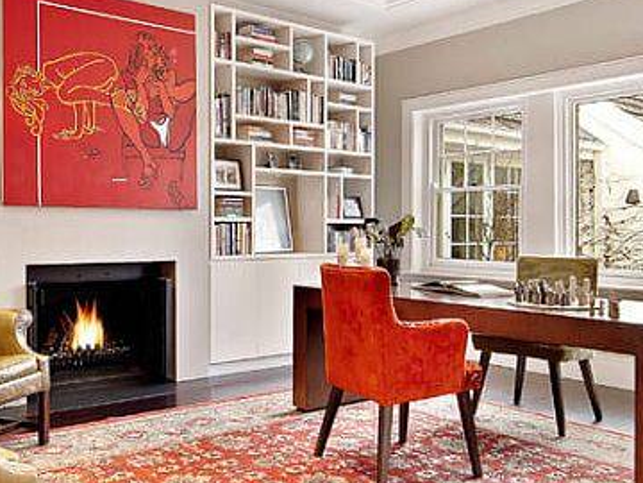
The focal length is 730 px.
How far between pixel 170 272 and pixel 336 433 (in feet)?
6.01

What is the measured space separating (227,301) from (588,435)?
8.36 feet

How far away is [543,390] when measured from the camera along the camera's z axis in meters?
4.83

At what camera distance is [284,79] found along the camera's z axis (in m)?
6.03

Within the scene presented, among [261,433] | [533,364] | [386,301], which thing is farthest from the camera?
[533,364]

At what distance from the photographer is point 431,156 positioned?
6.41 metres

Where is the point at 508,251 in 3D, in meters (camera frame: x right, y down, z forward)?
(1.44, 0.08, 5.89)

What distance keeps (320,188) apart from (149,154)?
5.71ft

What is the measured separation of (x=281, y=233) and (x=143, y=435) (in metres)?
2.70

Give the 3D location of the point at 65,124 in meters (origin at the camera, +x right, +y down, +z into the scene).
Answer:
(-1.57, -0.71, 4.33)

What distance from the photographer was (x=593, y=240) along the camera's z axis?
5401 mm

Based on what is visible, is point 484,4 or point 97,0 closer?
point 97,0

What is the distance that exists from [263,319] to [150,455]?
89.7 inches

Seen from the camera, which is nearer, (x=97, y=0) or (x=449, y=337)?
(x=449, y=337)

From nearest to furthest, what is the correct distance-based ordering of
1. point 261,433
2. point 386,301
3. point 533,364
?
point 386,301 < point 261,433 < point 533,364

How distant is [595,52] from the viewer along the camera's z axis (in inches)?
204

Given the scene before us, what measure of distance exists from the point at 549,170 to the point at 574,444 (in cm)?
246

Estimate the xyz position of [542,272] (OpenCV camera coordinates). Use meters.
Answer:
(1.30, 0.19, 4.51)

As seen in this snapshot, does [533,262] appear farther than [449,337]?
Yes

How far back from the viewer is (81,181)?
439 centimetres

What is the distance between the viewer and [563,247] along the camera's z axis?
17.9ft

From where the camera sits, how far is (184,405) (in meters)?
4.19

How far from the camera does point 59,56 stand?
430 centimetres
